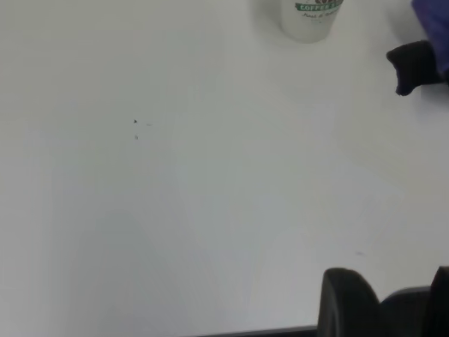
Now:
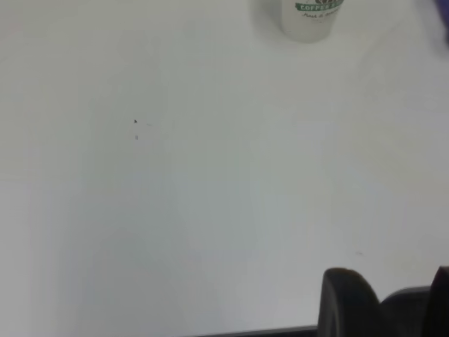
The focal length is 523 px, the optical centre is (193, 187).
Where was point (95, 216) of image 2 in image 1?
[95, 216]
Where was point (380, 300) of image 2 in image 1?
[380, 300]
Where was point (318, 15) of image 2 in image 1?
[318, 15]
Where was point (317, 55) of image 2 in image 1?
[317, 55]
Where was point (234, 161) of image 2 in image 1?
[234, 161]
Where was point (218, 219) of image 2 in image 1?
[217, 218]
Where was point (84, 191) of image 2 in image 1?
[84, 191]
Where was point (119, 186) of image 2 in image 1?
[119, 186]
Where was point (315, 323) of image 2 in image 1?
[315, 323]
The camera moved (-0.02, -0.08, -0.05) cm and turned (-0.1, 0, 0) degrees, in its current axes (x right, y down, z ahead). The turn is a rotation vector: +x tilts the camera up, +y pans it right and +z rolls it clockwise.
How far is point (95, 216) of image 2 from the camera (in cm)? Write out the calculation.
In image 1: (95, 216)
Lens distortion: small
With the camera's turn undone = (95, 216) rotated by (0.1, 0, 0) degrees = (95, 215)
Shift in y = 215 - 216 = -1 px, too small to triangulate
Depth by eye ~ 51.8 cm
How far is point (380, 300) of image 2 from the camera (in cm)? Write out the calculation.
In image 1: (380, 300)
Lens distortion: small
With the camera's turn undone = (380, 300) rotated by (0.1, 0, 0) degrees = (380, 299)
Shift in y = 299 - 300 = -1 px, too small to triangulate
Depth by eye ~ 47.8 cm
